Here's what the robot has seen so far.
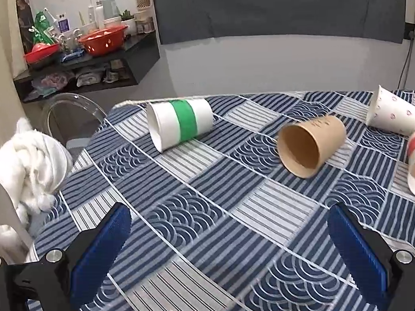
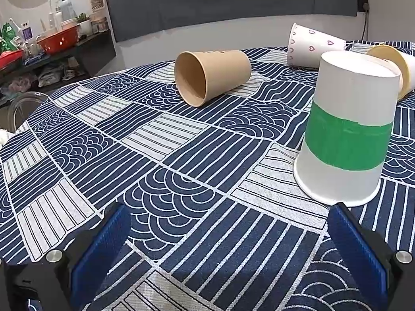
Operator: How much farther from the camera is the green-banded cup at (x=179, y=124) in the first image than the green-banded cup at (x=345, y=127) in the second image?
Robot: 21.3 cm
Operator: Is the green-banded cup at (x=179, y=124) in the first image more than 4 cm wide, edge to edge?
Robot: yep
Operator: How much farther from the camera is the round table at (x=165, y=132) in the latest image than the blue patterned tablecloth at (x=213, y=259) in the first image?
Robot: 4.3 cm
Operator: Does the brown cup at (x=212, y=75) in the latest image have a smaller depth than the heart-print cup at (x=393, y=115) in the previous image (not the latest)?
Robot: yep
